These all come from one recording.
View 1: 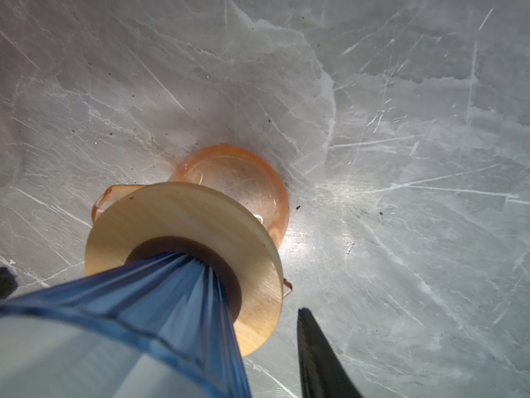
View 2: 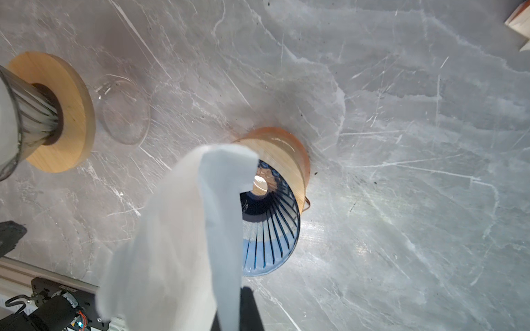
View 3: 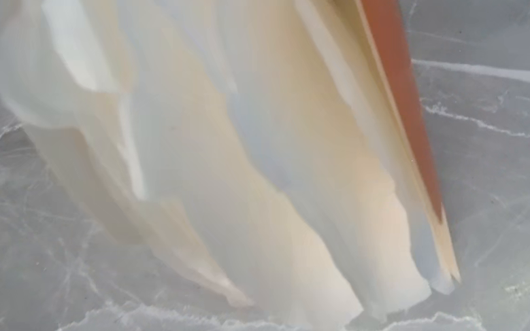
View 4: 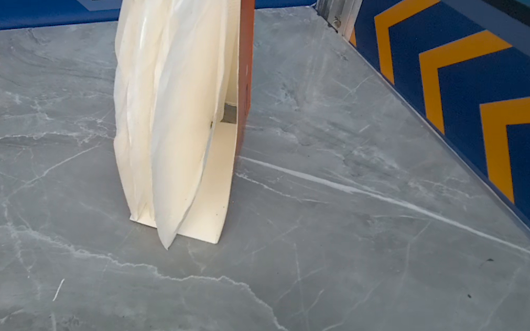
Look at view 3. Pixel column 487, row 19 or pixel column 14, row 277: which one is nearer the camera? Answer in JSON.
{"value": "pixel column 487, row 19"}
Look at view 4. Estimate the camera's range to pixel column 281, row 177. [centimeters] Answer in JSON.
{"value_cm": 25.0}
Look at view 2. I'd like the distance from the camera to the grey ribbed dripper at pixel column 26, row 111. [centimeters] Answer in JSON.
{"value_cm": 17.5}
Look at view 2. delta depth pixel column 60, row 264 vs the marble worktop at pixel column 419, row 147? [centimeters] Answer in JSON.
{"value_cm": 14.9}
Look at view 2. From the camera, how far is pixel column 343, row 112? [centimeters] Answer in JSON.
{"value_cm": 29.4}
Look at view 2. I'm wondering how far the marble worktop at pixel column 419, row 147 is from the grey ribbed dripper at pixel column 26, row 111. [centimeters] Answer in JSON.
{"value_cm": 39.6}
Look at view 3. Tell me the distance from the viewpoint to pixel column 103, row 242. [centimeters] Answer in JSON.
{"value_cm": 20.9}
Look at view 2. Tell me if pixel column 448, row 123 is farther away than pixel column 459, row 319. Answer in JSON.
{"value": false}
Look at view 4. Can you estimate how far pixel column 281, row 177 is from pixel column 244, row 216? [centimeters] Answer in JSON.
{"value_cm": 4.2}
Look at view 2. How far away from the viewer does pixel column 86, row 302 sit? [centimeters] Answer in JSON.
{"value_cm": 43.6}
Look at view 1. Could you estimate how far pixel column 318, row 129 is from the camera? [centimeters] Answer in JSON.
{"value_cm": 17.5}
